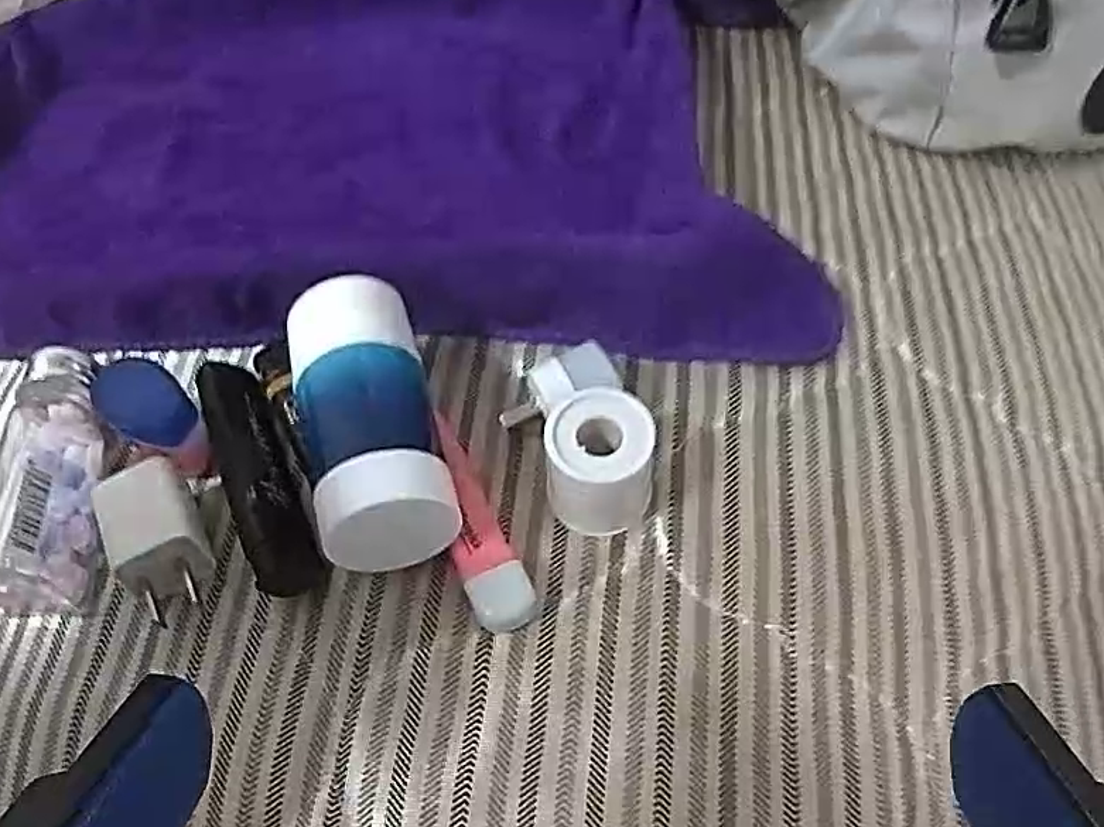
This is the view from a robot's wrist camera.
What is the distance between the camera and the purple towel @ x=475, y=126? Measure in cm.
~32.7 centimetres.
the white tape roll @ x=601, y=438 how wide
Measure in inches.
~1.0 inches.
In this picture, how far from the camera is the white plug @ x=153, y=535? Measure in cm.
~21.0 centimetres.
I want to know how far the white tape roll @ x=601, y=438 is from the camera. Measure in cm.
~23.2 centimetres.
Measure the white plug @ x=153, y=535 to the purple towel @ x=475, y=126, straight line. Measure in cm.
~20.2 centimetres.
